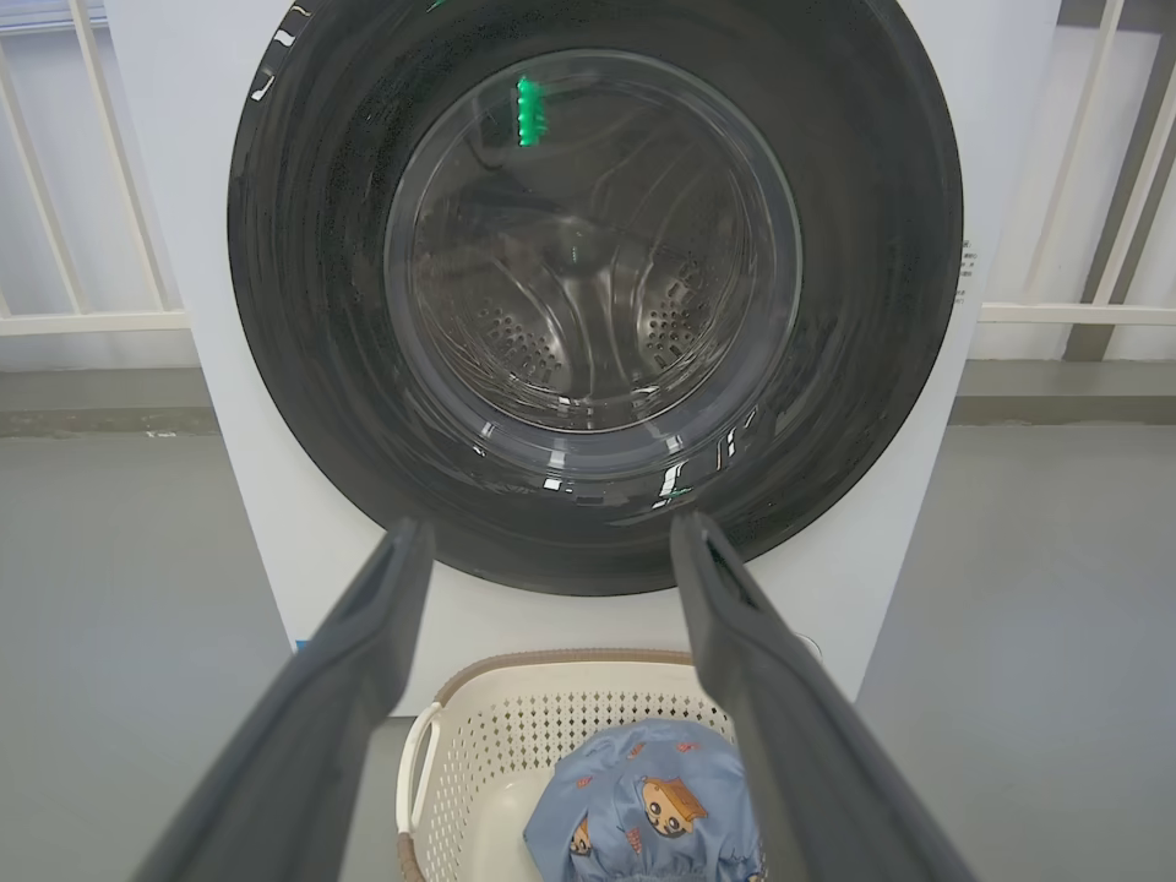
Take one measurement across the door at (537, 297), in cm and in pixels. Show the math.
True span ≈ 47.8 cm
Edges: (237, 297), (953, 297)
Span in pixels = 953 - 237 = 716 px
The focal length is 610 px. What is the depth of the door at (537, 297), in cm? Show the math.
Distance from the camera = focal length × true span / span in pixels = 610 × 47.8 / 716 = 40.7 cm
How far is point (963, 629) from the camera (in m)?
0.769
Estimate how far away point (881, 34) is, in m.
0.330
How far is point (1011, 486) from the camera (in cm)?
108.6
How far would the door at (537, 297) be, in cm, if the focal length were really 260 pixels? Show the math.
Distance from the camera = focal length × true span / span in pixels = 260 × 47.8 / 716 = 17.4 cm
